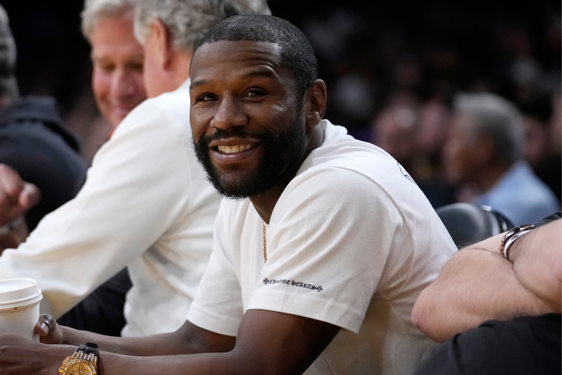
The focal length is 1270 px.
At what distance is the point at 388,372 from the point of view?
2986mm

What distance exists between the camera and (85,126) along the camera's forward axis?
13.7 metres

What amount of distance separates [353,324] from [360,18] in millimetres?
13196

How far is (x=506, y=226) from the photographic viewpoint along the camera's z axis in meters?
3.97

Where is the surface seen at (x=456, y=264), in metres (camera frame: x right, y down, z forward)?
(0.38, 0.16, 2.72)

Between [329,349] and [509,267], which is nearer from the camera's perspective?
[509,267]

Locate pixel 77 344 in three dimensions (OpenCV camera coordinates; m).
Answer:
(-0.53, 0.40, 3.28)

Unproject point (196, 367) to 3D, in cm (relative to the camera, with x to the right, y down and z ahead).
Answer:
(-17, 36, 254)

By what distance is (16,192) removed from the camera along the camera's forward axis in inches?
193

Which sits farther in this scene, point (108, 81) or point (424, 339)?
point (108, 81)

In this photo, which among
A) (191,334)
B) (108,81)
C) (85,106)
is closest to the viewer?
(191,334)

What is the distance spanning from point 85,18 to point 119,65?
243mm

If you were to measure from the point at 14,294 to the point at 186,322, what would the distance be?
111 centimetres

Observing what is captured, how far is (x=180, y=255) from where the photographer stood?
4203mm

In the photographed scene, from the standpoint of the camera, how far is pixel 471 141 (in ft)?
29.8

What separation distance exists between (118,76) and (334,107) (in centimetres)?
896

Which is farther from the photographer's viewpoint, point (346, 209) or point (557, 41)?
point (557, 41)

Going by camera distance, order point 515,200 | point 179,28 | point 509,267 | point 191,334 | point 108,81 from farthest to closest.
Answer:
point 515,200 > point 108,81 > point 179,28 > point 191,334 > point 509,267

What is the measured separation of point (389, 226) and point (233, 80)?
57 centimetres

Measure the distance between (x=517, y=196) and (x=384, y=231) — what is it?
5.81 metres

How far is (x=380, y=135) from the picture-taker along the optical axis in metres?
11.9

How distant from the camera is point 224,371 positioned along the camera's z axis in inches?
99.0

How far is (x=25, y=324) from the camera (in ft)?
8.98
